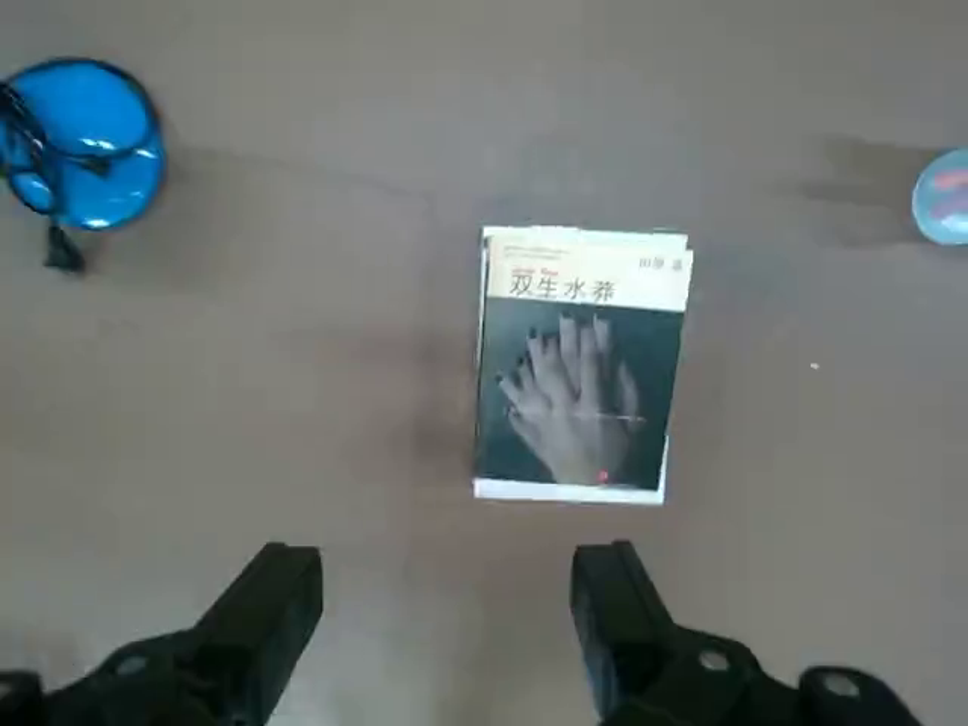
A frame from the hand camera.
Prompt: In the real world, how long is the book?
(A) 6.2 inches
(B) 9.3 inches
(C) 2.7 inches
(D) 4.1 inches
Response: (B) 9.3 inches

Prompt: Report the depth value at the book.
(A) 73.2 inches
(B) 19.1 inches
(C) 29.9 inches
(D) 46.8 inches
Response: (B) 19.1 inches

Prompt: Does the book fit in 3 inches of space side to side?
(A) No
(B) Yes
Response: (A) No

